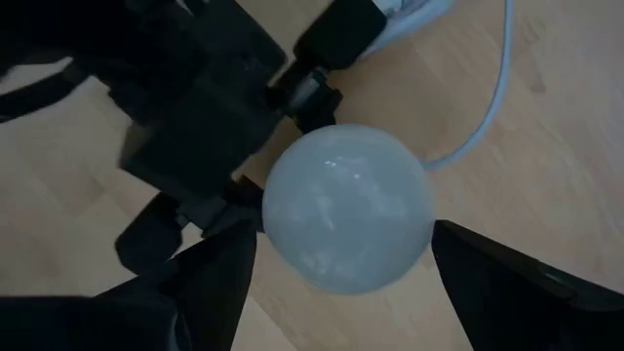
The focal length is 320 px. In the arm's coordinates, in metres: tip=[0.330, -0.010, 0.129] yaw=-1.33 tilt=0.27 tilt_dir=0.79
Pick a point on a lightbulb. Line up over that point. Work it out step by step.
Lightbulb: pixel (347, 207)
Going straight down, the gripper lands at: (345, 231)
Error right in the image ≈ 0.002 m
Error up in the image ≈ 0.012 m
Image right, in the arm's axes = (cos(yaw), sin(yaw)) = (cos(-1.33), sin(-1.33)) = (0.238, -0.971)
Image up, in the arm's axes = (-sin(yaw), cos(yaw)) = (0.971, 0.238)
Move = error right × image right + error up × image up = 0.002 × (0.238, -0.971) + 0.012 × (0.971, 0.238) = (0.012, 0.001) m
Goal = tip + move = (0.330, -0.010) + (0.012, 0.001) = (0.342, -0.009) m
Length of the move = √(0.012² + 0.001²) = 0.012 m
Lined up already (within 0.02 m)? 0.012 < 0.02, so yes
